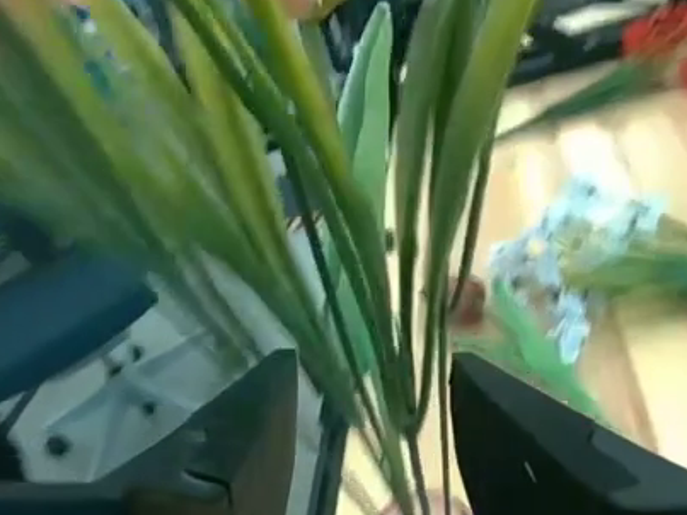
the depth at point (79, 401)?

Its depth is about 165.7 cm.

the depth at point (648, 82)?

Its depth is about 57.7 cm.

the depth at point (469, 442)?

Its depth is about 9.3 cm.

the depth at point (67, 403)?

Its depth is about 167.6 cm.

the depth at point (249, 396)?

Its depth is about 8.1 cm.

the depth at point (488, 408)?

Its depth is about 8.5 cm.

